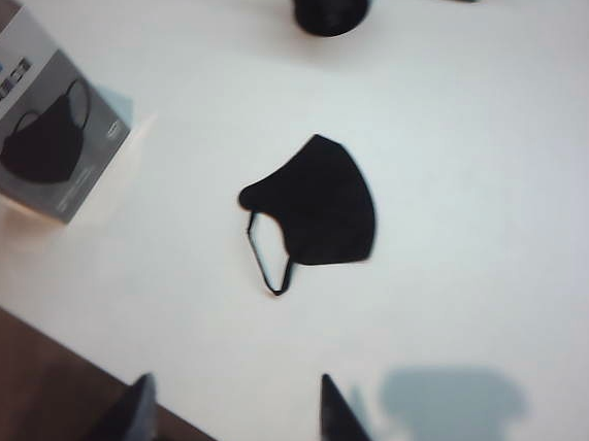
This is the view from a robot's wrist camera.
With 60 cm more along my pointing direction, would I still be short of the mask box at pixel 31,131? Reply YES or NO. NO
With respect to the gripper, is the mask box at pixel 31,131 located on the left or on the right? left
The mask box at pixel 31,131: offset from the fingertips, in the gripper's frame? left 20.5 cm, down 7.4 cm and forward 30.1 cm
